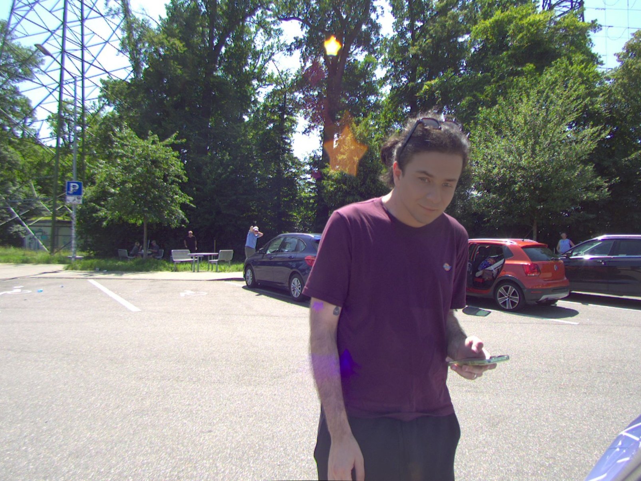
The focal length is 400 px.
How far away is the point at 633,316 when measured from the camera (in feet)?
25.4

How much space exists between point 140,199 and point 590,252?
16.9 meters

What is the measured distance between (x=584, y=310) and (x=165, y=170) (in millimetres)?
17175

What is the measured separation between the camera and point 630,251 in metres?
9.19

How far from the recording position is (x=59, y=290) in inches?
418

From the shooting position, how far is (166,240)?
29.6 metres

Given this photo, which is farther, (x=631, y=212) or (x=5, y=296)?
(x=631, y=212)

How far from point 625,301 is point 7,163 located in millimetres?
56601

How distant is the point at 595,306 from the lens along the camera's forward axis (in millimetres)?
8822

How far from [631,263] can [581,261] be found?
104 cm

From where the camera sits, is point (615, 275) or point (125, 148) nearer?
point (615, 275)

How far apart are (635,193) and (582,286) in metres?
13.6

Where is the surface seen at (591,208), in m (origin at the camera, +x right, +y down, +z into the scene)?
(13.60, -1.56, 20.20)

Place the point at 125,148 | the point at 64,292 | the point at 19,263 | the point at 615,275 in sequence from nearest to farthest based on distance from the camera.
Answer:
the point at 615,275 → the point at 64,292 → the point at 125,148 → the point at 19,263

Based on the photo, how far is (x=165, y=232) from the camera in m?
29.7

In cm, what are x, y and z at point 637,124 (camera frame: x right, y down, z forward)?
(1625, -571, 2060)

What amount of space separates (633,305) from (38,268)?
20449 millimetres

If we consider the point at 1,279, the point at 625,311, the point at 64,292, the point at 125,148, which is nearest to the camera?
the point at 625,311

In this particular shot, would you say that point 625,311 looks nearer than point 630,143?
Yes

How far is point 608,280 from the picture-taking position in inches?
371

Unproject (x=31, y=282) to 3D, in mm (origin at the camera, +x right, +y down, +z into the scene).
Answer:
(-9148, 1263, 12429)

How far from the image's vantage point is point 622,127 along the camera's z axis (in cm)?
2094

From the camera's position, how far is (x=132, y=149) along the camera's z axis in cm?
1745
